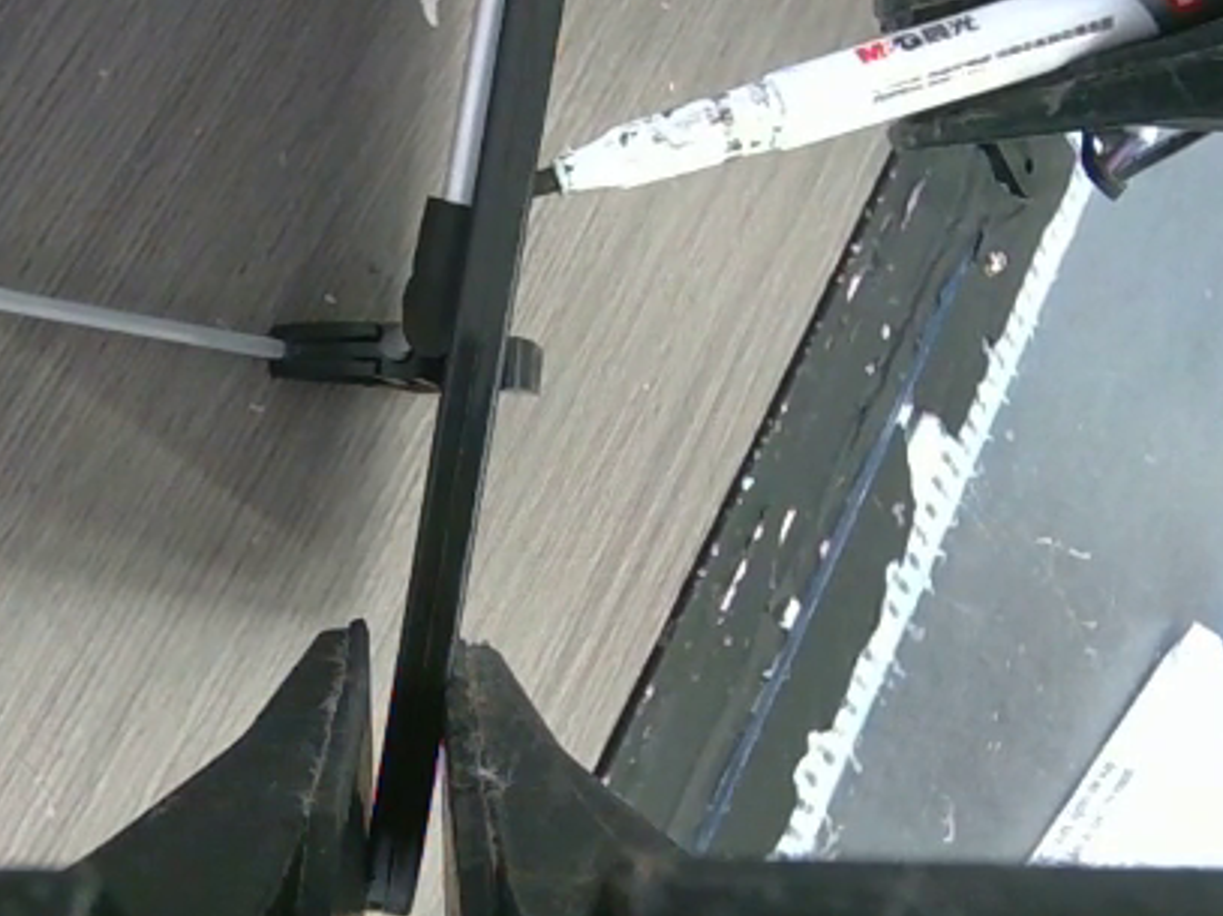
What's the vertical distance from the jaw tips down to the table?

around 16.3 cm

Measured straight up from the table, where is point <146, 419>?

around 0.0 cm

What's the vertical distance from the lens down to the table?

around 27.7 cm

